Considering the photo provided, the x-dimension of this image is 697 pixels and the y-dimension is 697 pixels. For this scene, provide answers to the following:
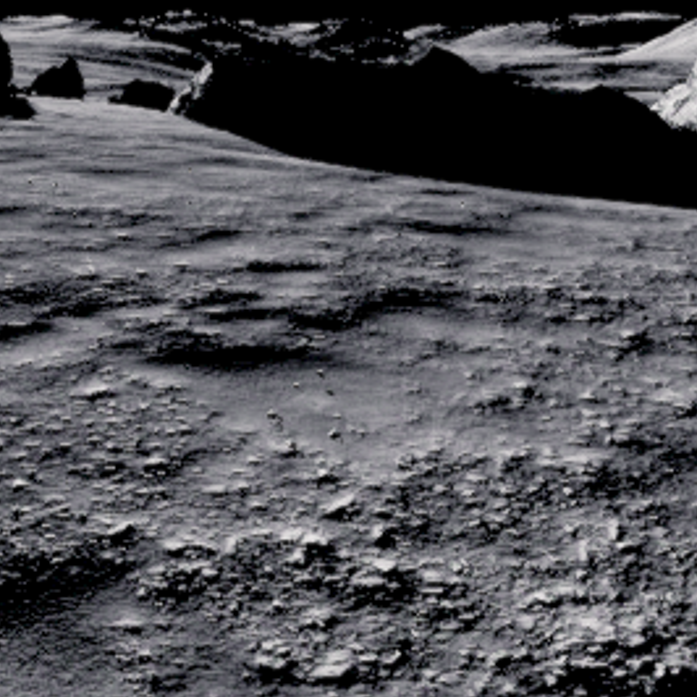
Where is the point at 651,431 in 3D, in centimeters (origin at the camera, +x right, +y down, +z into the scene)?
(148, 45, 459)

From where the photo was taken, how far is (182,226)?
25.5 ft

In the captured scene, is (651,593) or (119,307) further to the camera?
(119,307)

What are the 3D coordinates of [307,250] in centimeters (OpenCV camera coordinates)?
(-40, -81, 738)

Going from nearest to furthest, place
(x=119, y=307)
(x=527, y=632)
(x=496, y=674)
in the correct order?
(x=496, y=674) → (x=527, y=632) → (x=119, y=307)

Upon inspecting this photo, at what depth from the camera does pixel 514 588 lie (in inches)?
124

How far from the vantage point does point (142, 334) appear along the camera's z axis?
5.22 metres

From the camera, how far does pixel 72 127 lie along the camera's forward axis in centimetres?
1326

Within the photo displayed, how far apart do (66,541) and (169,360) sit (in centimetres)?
192

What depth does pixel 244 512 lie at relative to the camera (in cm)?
342

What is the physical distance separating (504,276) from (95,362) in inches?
142

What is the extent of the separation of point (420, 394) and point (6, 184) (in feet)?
20.1

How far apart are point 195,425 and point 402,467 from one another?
1030 mm

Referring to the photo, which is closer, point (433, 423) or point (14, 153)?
point (433, 423)

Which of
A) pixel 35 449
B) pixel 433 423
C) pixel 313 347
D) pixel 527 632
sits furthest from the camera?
pixel 313 347

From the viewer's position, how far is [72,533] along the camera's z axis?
3125mm

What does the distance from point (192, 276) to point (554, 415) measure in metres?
3.03

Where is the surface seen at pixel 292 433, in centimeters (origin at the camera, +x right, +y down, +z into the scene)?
(-30, 43, 414)

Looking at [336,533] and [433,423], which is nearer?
[336,533]

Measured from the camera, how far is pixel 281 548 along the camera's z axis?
3.21 m

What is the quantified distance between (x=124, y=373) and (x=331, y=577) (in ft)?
6.87

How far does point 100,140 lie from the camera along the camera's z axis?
12012 millimetres

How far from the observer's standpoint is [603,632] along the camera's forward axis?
2978 millimetres
